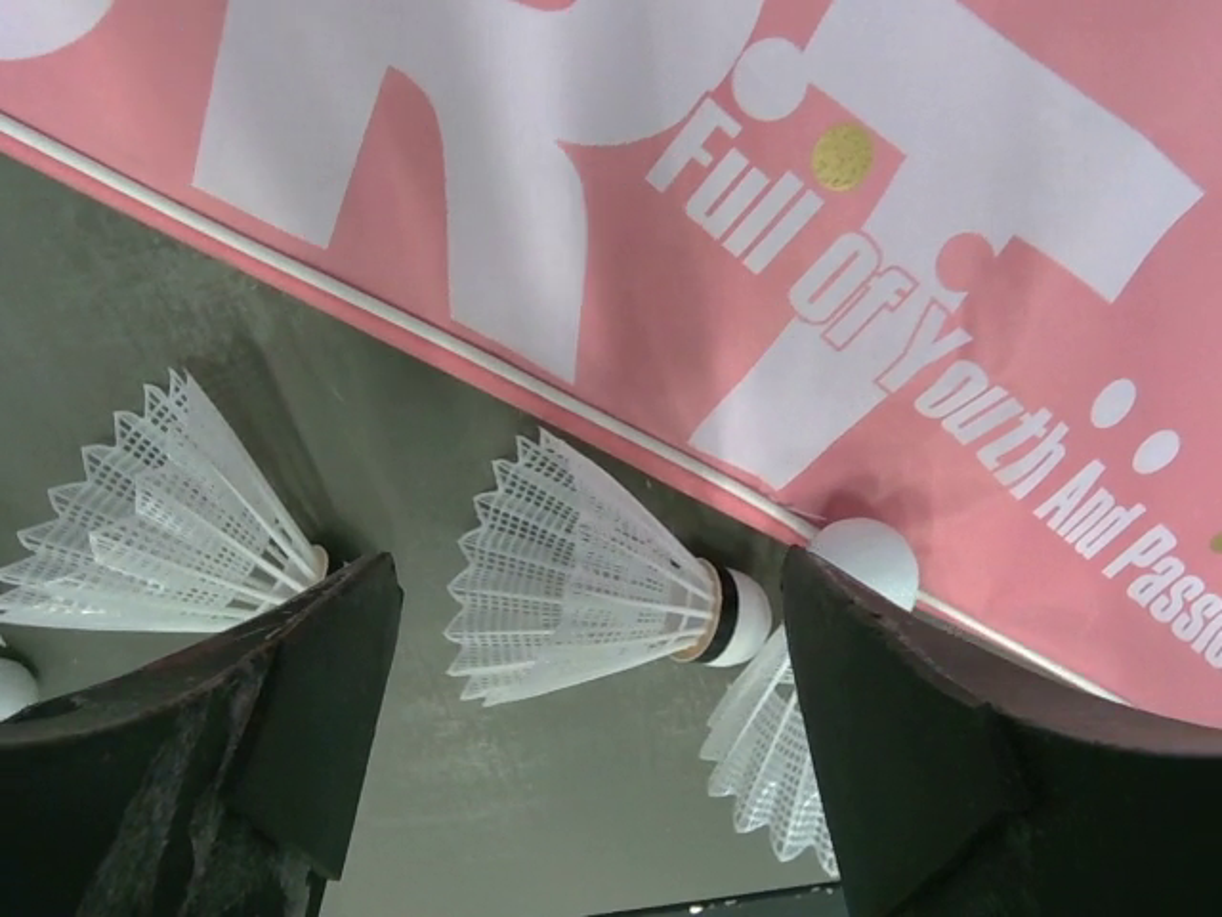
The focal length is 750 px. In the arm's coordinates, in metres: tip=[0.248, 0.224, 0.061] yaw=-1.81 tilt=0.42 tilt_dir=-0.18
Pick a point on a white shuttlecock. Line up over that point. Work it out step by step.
White shuttlecock: at (575, 591)
Where the gripper would land: (594, 532)
Gap right in the picture ~ -0.003 m
Gap up in the picture ~ -0.009 m
Picture right, in the arm's axes = (cos(yaw), sin(yaw)) = (cos(-1.81), sin(-1.81)) = (-0.237, -0.972)
Picture up, in the arm's axes = (-sin(yaw), cos(yaw)) = (0.972, -0.237)
Move = gap right * picture right + gap up * picture up = -0.003 * (-0.237, -0.972) + (-0.009) * (0.972, -0.237) = (-0.008, 0.005) m
Goal = tip + move = (0.248, 0.224) + (-0.008, 0.005) = (0.240, 0.229) m
Length of the move = sqrt((-0.008)**2 + 0.005**2) = 0.009 m
Lined up before the move (within 0.02 m)? 0.009 < 0.02, so yes
